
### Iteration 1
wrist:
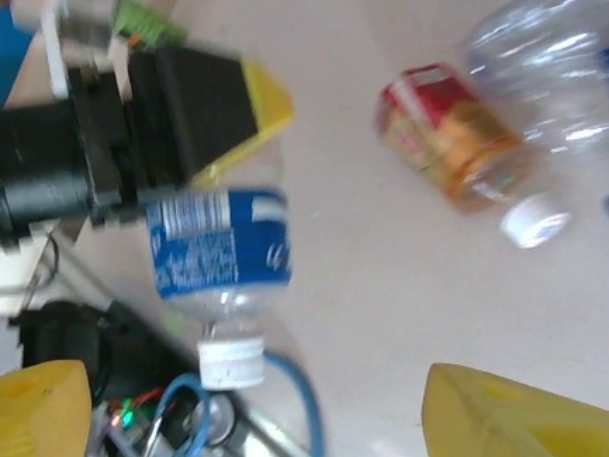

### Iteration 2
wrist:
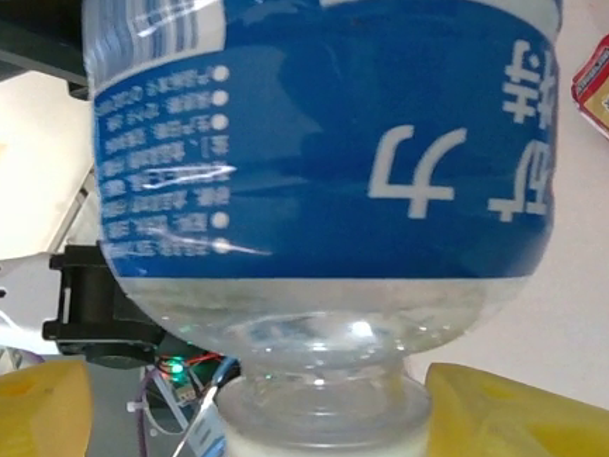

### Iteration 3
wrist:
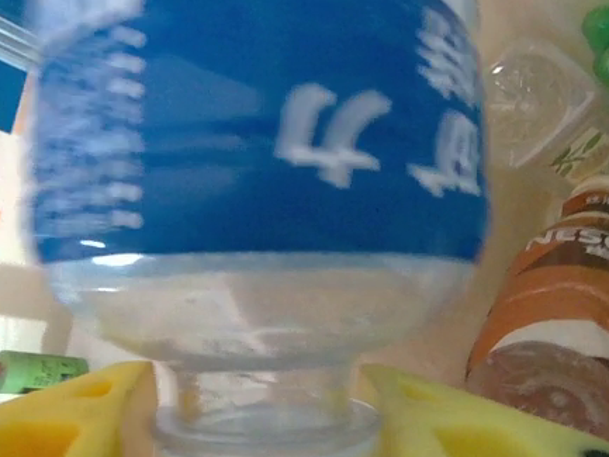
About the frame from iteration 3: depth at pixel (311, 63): 7.0cm

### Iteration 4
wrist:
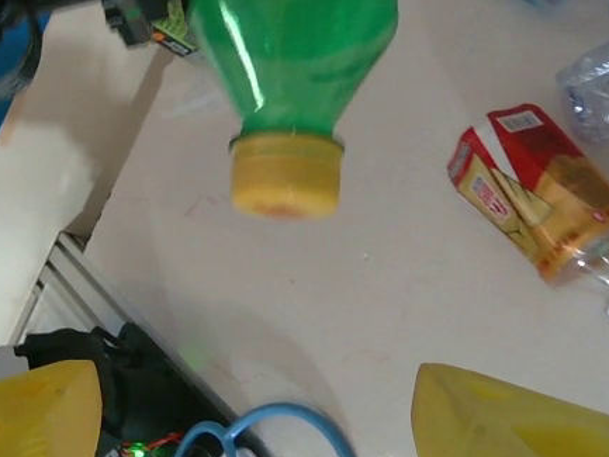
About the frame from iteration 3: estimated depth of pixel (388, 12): 7.6cm
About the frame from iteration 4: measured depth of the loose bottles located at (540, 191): 29.6cm
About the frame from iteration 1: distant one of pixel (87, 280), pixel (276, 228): Pixel (87, 280)
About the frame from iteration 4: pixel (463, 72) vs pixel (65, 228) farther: Pixel (65, 228)
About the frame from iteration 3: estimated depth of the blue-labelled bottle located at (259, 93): 6.9cm
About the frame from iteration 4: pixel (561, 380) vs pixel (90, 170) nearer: Pixel (561, 380)
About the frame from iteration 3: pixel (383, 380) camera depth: 8.6cm
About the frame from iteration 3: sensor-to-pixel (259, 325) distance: 7.4cm
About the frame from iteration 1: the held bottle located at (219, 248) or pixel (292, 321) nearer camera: The held bottle located at (219, 248)
